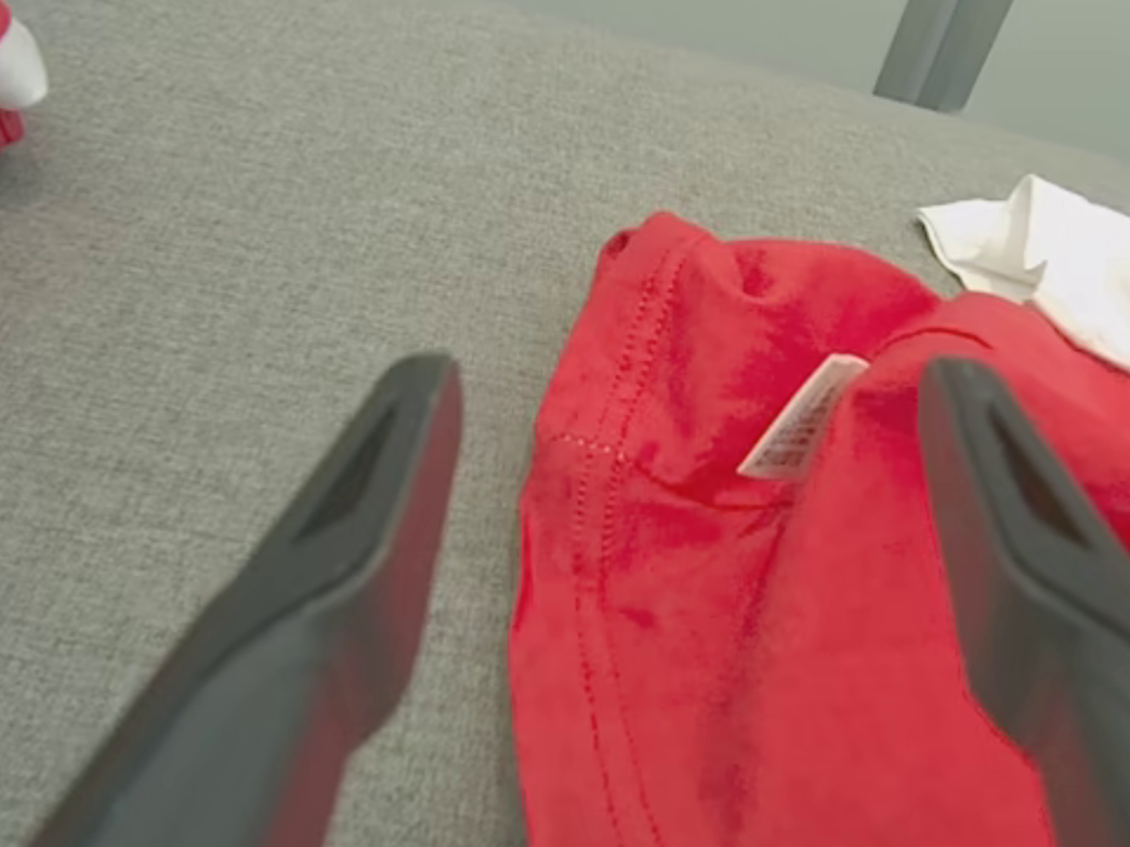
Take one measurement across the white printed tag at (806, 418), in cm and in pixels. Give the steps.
Real size ≈ 2.7 cm
Edges: (765, 478), (850, 356)
Apparent size = √((850 - 765)² + (478 - 356)²) = 149 px
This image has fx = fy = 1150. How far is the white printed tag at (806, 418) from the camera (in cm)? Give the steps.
Depth = focal length × real size / apparent size = 1150 × 2.7 / 149 = 20.8 cm
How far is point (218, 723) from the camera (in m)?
0.07
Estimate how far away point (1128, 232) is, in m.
0.31
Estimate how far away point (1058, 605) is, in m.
0.08
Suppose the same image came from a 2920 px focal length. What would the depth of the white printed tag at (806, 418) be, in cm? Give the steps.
Depth = focal length × real size / apparent size = 2920 × 2.7 / 149 = 52.9 cm
